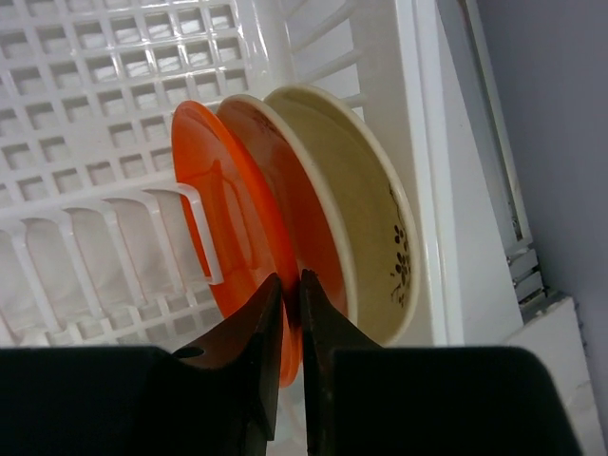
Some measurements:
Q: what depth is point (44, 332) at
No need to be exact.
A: The camera is 25 centimetres from point (44, 332).
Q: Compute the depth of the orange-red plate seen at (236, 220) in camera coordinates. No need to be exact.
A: Approximately 21 centimetres.
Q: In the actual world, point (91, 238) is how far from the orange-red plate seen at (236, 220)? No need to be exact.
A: It's about 11 centimetres.
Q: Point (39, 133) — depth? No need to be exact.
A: 22 centimetres, roughly.
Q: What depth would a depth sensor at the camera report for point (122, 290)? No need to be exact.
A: Somewhere near 26 centimetres.
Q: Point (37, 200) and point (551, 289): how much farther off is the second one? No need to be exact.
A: Point (551, 289) is farther by 19 centimetres.
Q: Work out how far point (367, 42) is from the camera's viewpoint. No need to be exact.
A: Estimated at 16 centimetres.
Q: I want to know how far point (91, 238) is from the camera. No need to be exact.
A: The camera is 24 centimetres from point (91, 238).
